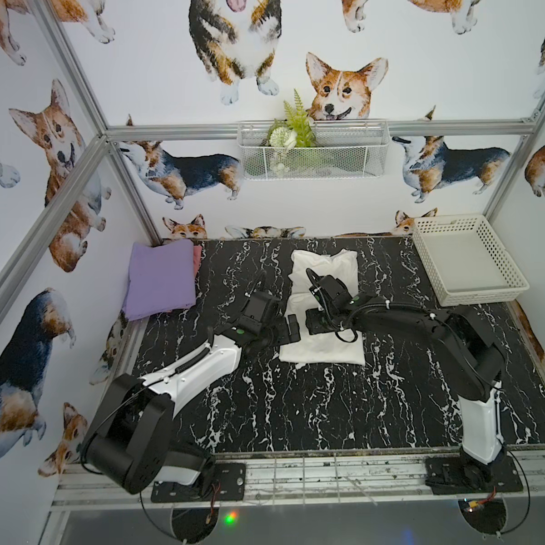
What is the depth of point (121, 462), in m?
0.426
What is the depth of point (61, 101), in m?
0.795
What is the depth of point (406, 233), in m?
1.282
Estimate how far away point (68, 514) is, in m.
0.723
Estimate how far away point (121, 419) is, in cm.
47.9
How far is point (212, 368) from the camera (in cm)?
55.2
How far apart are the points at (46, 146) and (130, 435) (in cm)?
66.3
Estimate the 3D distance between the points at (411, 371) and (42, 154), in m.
1.021
